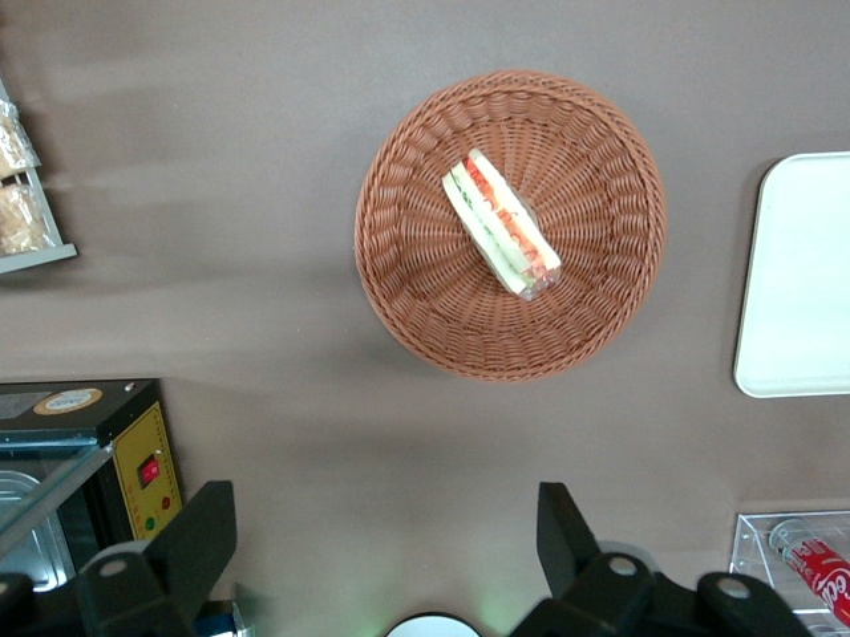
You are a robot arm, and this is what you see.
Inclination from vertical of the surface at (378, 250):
30°
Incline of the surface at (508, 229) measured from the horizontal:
44°
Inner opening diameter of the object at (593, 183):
10.8 inches
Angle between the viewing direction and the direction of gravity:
17°
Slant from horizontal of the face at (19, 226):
15°
